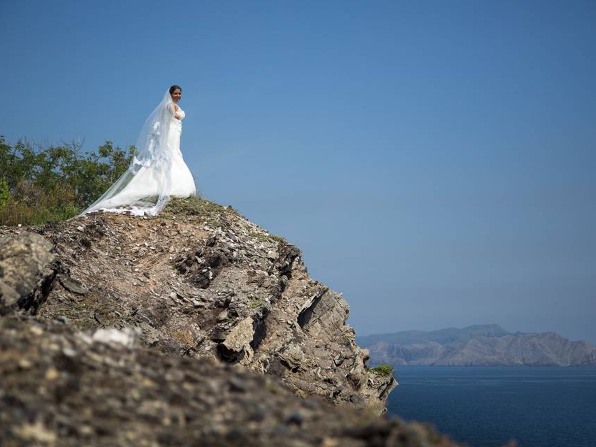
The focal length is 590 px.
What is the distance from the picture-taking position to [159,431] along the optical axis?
614cm

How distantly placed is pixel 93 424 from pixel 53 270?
10751mm

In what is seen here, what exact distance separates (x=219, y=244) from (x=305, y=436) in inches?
677

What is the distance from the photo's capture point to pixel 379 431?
6.12 m

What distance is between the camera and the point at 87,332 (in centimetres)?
885

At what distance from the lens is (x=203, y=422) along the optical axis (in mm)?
6416

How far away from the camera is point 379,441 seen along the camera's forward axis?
598 cm

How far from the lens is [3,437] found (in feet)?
18.4

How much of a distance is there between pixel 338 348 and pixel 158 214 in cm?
919

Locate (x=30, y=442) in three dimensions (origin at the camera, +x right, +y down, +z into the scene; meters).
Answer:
(-2.57, 2.10, 5.65)

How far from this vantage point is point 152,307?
19.7m

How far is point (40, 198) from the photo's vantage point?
30.2 meters

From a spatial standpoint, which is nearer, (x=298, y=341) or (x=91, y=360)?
(x=91, y=360)

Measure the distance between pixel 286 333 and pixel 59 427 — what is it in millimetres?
16100

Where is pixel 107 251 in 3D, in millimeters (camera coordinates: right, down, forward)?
(-6938, 1034, 21463)

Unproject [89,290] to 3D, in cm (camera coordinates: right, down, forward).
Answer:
(-660, 211, 1863)

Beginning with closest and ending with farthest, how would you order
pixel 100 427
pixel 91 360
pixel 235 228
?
pixel 100 427
pixel 91 360
pixel 235 228

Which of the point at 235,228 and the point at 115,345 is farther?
the point at 235,228

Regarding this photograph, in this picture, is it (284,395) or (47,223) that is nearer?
(284,395)

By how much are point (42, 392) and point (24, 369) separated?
47 cm

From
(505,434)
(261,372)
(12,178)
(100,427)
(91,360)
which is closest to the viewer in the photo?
(100,427)

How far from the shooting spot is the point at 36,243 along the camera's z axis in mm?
13262

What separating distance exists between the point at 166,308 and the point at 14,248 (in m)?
7.71
